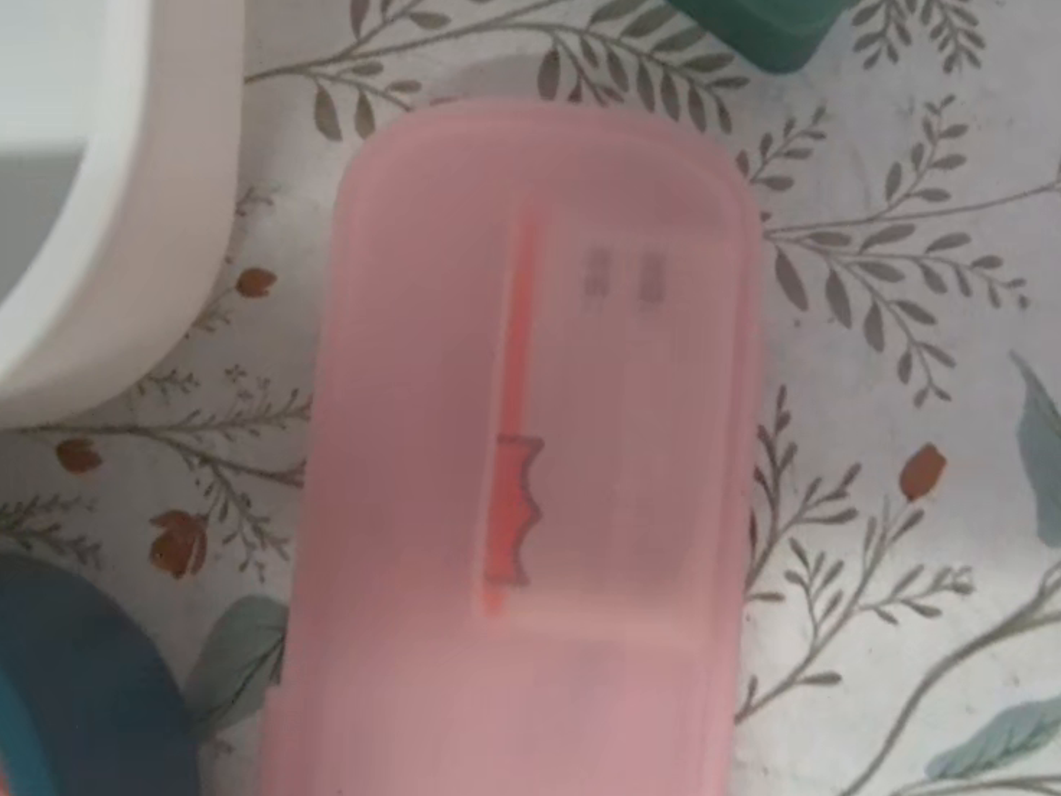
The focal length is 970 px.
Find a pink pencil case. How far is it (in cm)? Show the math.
Location: (498, 728)
Edge pixels: (274, 698), (729, 733)
Span in pixels = sqrt((729 - 274)^2 + (733 - 698)^2) = 456 px
Actual span: about 8.0 cm
Distance = focal length * actual span / span in pixels = 970 * 8.0 / 456 = 17.0 cm
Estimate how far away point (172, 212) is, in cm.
13.9
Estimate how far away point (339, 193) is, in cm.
17.0
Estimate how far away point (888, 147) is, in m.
0.181
